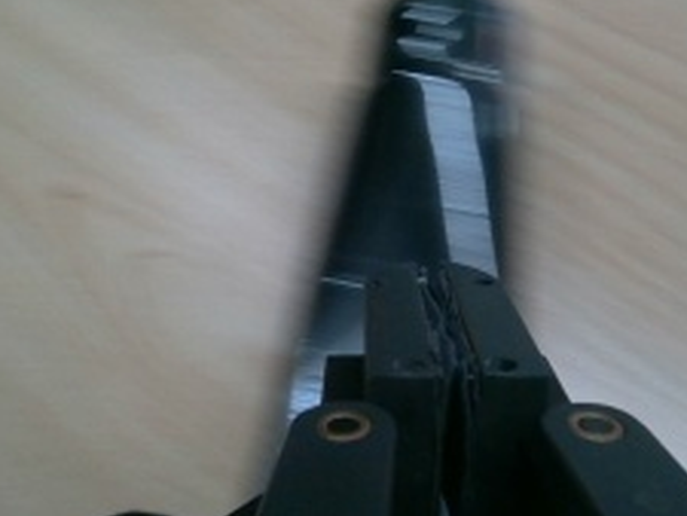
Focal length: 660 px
closest to lens, the surface at (468,80) or the surface at (175,87) = the surface at (468,80)
the surface at (148,325) depth (from camera) = 16 centimetres
the surface at (224,13) distance to camera = 20 centimetres
